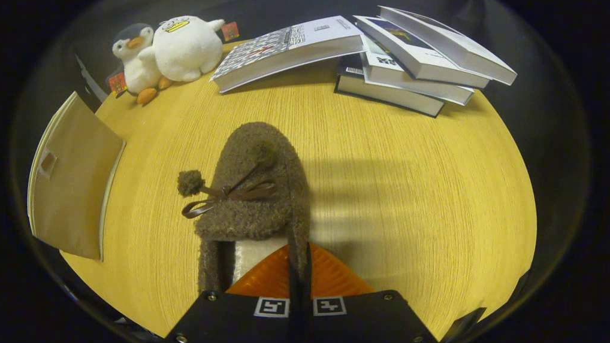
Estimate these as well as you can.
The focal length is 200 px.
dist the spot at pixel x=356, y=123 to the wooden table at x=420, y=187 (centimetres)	12
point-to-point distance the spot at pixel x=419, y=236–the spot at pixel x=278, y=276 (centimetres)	15
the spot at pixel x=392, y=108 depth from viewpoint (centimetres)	25
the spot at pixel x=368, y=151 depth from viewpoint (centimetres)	22
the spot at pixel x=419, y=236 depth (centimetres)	16
